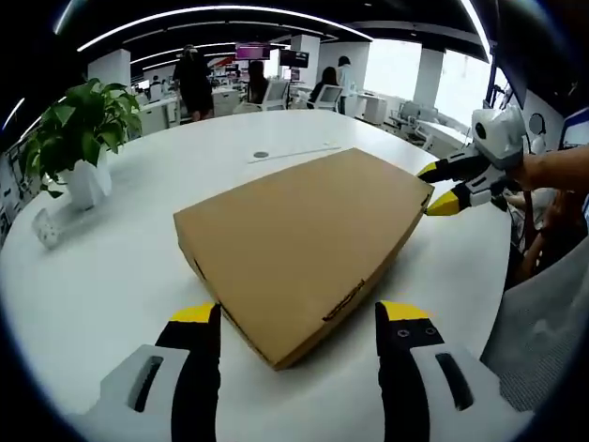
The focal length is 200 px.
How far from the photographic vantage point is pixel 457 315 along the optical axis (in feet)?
0.59

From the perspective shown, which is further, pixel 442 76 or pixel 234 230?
pixel 442 76

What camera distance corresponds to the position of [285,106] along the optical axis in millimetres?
2583

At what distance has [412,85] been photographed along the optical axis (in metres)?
3.43

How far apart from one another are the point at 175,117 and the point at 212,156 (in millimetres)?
2840

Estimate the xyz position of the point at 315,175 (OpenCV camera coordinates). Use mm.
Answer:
(24, -51, 220)

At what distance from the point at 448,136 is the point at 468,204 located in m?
2.15

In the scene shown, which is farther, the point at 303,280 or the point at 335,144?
the point at 335,144

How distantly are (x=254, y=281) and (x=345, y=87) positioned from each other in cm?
398.1

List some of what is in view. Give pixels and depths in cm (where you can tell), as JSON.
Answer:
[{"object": "round white table", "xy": [114, 296]}, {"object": "shut brown cardboard shoe box", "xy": [302, 244], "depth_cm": 14.4}, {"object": "potted plant", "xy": [73, 135]}, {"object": "small clear cup", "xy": [44, 230]}]

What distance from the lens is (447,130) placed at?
1753mm

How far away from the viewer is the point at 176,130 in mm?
703

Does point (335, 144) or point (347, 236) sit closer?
point (347, 236)

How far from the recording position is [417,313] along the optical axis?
0.248 feet

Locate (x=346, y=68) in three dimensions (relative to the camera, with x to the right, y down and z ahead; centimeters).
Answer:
(94.7, -281.7, 279.5)

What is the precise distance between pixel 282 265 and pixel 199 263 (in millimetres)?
59

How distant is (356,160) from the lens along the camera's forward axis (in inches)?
10.63

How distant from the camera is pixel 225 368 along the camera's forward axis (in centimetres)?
14.3
